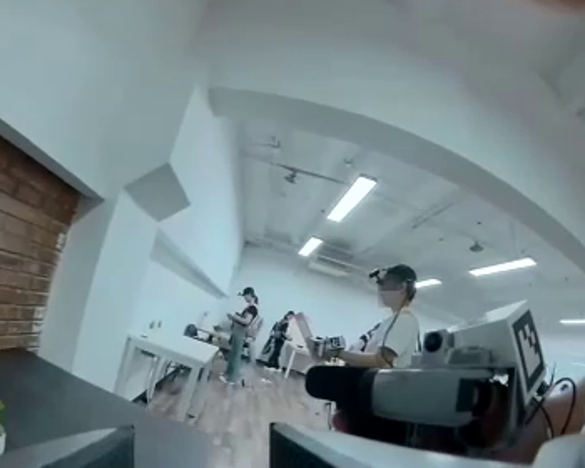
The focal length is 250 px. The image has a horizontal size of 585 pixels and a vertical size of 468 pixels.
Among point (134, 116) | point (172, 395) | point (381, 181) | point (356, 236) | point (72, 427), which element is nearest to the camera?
point (72, 427)

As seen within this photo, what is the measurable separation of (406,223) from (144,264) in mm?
3782

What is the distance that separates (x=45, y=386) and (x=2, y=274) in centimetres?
39.9

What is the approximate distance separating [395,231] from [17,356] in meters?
4.65

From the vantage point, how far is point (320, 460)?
56mm

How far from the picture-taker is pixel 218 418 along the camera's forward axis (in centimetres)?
209.6

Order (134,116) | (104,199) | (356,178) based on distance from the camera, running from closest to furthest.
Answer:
(104,199) < (134,116) < (356,178)

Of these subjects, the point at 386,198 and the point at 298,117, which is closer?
the point at 298,117

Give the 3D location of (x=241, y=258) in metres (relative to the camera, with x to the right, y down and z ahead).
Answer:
(-0.994, 0.467, 5.066)

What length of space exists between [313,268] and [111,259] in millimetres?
4554

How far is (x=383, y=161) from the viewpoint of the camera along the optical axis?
2992 millimetres

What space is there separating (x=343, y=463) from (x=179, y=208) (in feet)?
4.32

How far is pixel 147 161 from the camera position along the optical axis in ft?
2.88

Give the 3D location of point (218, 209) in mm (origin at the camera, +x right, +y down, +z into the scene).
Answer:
(-765, -278, 2678)

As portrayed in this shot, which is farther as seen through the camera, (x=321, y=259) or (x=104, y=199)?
(x=321, y=259)

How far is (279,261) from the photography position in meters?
5.15

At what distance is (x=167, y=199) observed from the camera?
109.8 cm

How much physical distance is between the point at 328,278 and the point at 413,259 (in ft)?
5.44

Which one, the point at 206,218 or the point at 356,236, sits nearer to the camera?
the point at 206,218

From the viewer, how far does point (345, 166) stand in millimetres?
3199

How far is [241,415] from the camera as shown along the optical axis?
7.852ft

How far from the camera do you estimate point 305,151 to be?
10.066ft

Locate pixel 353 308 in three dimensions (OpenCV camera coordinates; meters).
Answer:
(1.246, 1.403, 5.076)
